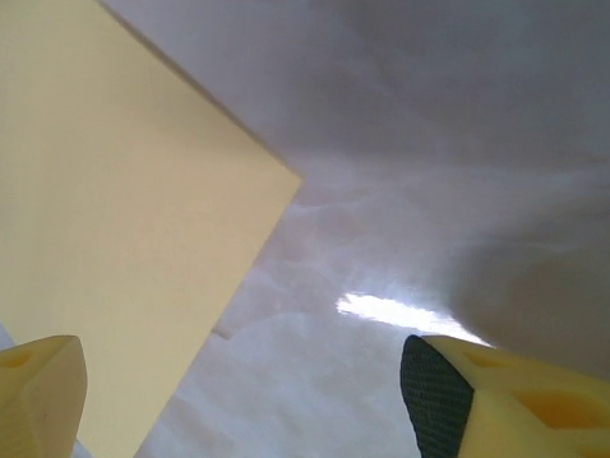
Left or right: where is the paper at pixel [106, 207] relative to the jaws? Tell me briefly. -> Left, that's it.
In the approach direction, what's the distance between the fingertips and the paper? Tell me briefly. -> That'd be 3.1 inches.
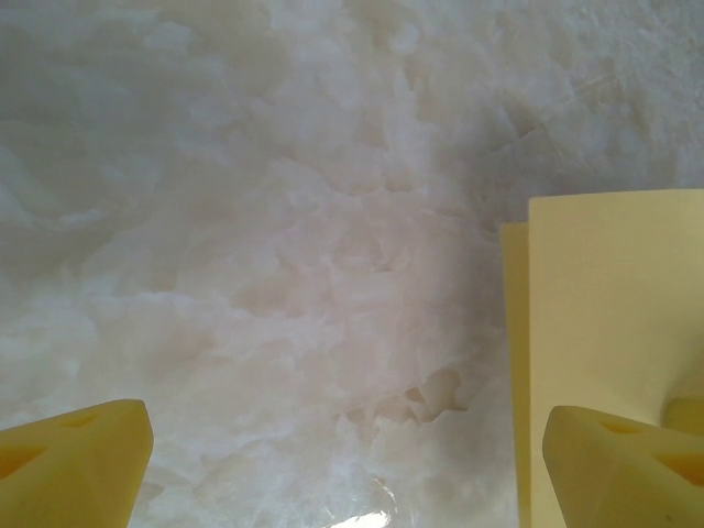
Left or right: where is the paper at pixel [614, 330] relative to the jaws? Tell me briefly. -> Right, that's it.
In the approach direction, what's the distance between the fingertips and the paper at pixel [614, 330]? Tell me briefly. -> That'd be 3.5 inches.
